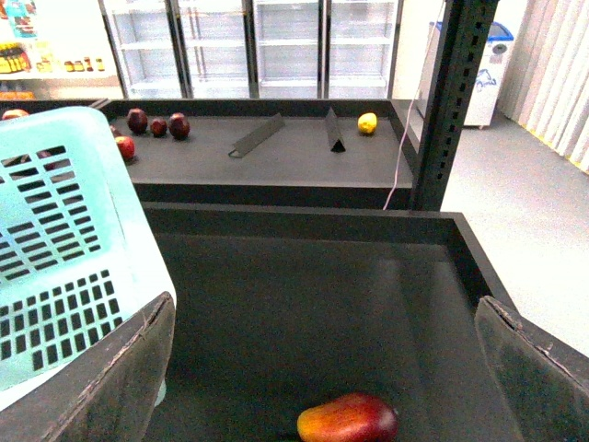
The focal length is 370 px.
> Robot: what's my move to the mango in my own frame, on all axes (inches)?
2.2 inches right, 13.8 inches down and 7.3 inches forward to reach the mango.
